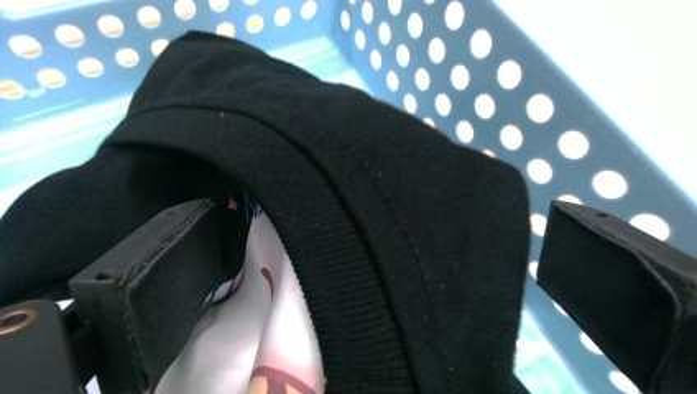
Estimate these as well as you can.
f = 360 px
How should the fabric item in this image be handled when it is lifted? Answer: Pinch a fold firmly and lift slowly
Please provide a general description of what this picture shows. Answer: The picture shows a black garment with a ribbed band and a white printed area lying in a blue perforated basket, with dark gripper jaws visible at the left and right edges.
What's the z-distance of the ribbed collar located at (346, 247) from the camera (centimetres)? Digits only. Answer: 6.4
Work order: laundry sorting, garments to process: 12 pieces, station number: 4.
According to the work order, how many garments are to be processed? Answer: 12 pieces
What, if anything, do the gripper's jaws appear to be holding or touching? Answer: Possibly the fabric between the jaws
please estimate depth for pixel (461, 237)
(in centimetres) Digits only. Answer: 7.2
